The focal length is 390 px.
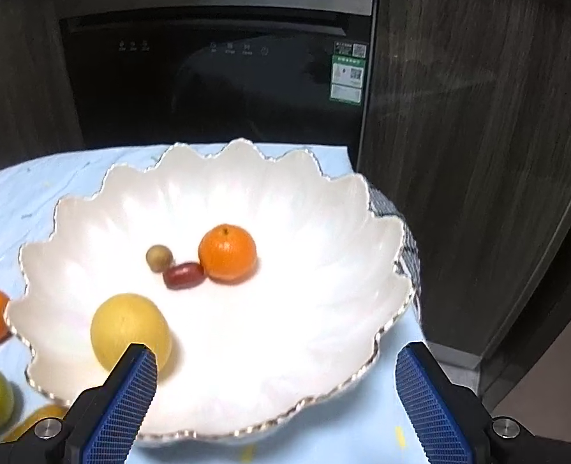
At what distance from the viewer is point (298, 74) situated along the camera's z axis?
1.674ft

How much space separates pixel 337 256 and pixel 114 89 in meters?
0.57

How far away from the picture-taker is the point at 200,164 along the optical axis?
1.208 ft

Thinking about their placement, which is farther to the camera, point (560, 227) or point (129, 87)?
point (129, 87)

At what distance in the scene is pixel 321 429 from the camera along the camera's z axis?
22.5cm

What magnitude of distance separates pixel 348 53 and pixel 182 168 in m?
0.27

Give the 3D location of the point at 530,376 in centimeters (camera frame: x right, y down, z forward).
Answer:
(39.3, 22.7, 50.8)

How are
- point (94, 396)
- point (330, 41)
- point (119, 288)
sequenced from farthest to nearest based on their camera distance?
point (330, 41), point (119, 288), point (94, 396)

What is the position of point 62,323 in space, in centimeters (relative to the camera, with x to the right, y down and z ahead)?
(-16.4, 6.7, 25.1)

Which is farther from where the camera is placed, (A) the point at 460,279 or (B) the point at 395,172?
(A) the point at 460,279

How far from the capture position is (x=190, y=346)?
0.27 metres

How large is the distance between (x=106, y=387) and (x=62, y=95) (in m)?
0.81

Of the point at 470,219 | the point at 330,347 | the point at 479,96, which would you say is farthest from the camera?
the point at 470,219

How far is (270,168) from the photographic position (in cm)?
36.3

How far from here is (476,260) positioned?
575mm

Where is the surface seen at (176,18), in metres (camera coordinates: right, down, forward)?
(-0.163, -0.325, 0.519)

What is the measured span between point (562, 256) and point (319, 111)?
0.43m

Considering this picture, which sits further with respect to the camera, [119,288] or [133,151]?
[133,151]

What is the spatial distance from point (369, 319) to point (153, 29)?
55.0 centimetres

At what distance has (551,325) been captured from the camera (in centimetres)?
47.2

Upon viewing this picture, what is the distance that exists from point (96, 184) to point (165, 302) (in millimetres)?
222

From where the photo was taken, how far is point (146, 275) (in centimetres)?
32.0

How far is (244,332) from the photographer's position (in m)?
0.28
